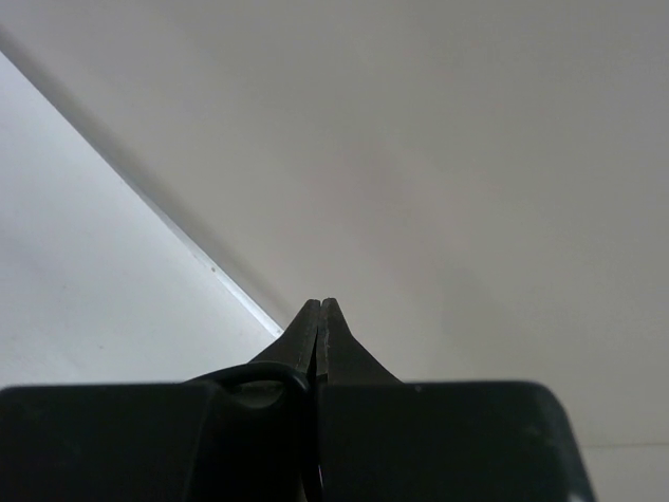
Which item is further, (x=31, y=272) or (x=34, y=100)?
(x=34, y=100)

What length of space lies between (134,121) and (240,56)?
0.625 feet

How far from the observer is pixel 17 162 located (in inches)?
18.26

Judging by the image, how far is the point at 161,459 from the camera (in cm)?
3.0

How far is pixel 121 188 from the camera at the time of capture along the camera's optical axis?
529mm

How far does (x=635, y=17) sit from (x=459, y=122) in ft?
0.408

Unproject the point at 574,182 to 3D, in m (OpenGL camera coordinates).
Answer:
(0.190, 0.054, -0.327)

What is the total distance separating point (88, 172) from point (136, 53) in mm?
166

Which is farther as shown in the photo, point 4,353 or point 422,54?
point 4,353

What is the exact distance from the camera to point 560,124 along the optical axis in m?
0.306

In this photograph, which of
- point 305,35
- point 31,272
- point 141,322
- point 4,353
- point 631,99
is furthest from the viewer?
point 141,322

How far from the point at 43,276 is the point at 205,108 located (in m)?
0.247

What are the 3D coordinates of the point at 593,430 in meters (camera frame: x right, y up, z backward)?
(0.309, -0.215, -0.489)

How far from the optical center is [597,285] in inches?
14.66

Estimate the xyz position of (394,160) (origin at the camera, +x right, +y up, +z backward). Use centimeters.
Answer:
(5.5, 8.3, -38.2)

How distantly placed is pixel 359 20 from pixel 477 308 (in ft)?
0.991

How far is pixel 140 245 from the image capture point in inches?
20.38

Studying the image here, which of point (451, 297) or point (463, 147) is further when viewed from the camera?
point (451, 297)

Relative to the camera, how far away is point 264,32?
0.359 meters

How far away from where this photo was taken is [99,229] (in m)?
0.494

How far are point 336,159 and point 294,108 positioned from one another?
6.1 cm

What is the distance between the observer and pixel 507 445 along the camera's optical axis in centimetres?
3.0

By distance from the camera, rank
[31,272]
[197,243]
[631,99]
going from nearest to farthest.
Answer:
[631,99]
[31,272]
[197,243]
